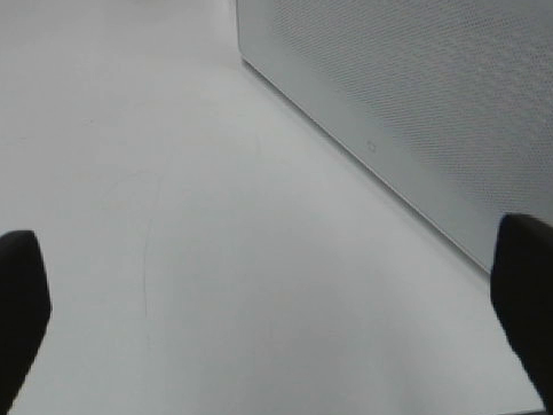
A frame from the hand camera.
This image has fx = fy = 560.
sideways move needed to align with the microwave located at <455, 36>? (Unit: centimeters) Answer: Right: 10.4 centimeters.
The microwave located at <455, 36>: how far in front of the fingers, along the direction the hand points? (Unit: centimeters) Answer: 21.0 centimeters.
